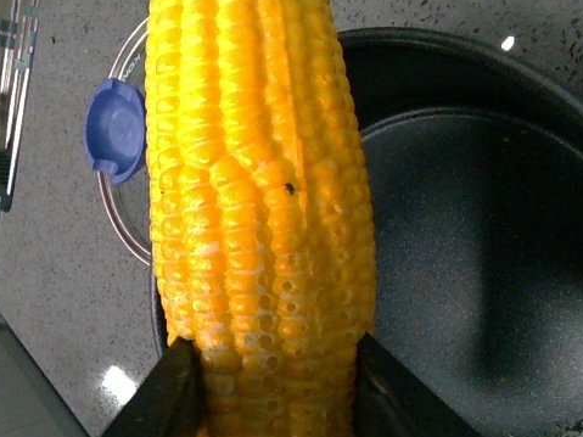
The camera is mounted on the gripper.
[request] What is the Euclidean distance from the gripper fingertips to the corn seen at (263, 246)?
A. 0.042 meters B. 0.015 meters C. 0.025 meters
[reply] C
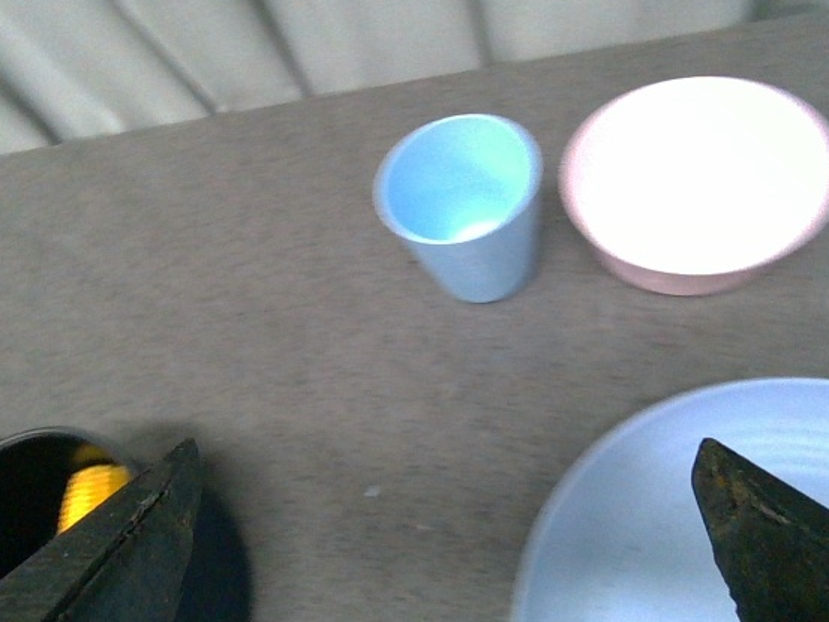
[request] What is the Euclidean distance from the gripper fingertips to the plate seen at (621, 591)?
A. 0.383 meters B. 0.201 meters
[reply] B
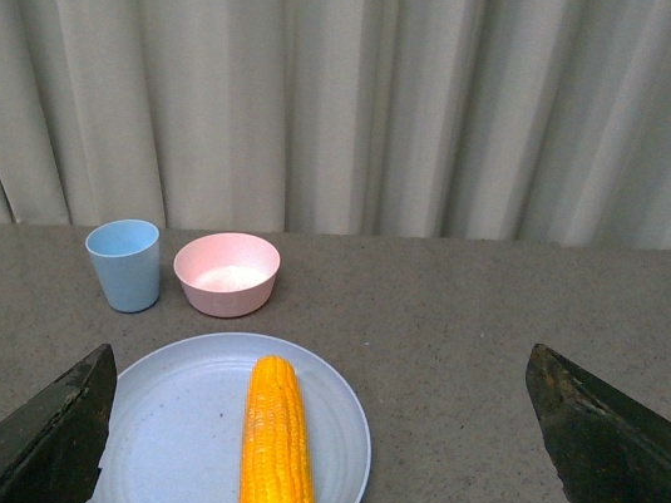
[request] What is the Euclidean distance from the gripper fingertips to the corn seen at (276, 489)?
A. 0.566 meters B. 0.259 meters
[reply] B
